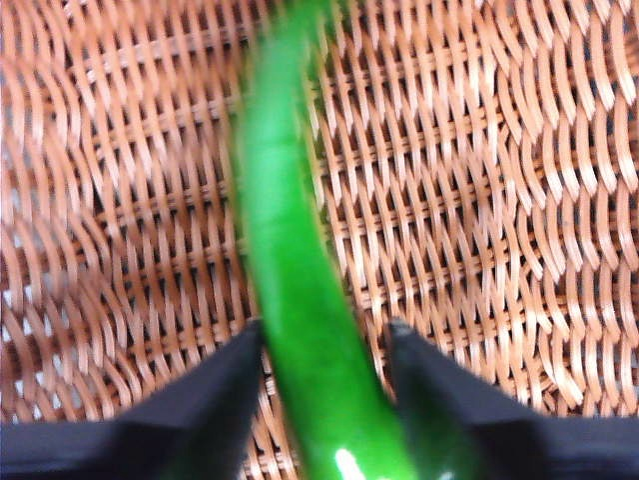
3D distance between point (294,15) and point (573,105): 9.9 cm
spatial distance point (451,276) to point (344,435): 6.7 cm
pixel of the pepper: (295,300)
